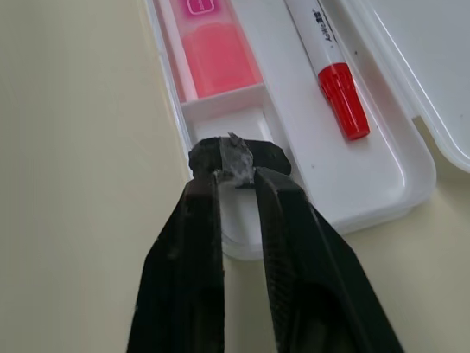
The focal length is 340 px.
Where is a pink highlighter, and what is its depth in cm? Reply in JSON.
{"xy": [219, 56], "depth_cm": 14.6}
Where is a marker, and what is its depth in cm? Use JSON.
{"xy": [329, 65], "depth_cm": 14.5}
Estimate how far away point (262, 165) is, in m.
0.119
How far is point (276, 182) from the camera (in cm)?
8.7
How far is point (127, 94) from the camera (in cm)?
15.9
